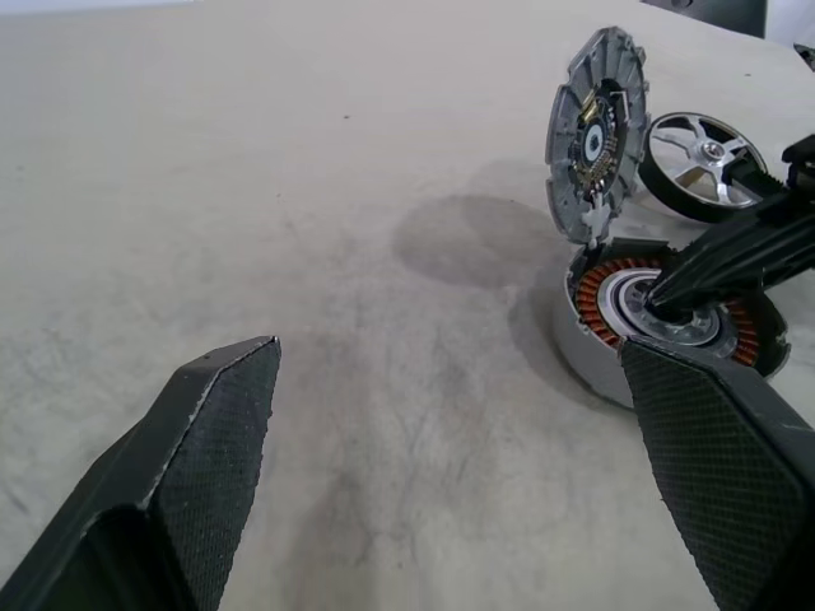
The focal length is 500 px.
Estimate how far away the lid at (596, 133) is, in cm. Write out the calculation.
Physical size ≈ 8.8 cm
Endpoints: (574, 241), (618, 28)
Size in pixels = √((618 - 574)² + (241 - 28)²) = 217 px
Distance from the camera = focal length · physical size / size in pixels = 500 · 8.8 / 217 = 20.3 cm
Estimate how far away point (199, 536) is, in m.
0.067
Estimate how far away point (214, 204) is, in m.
0.283
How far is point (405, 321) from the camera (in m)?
0.226
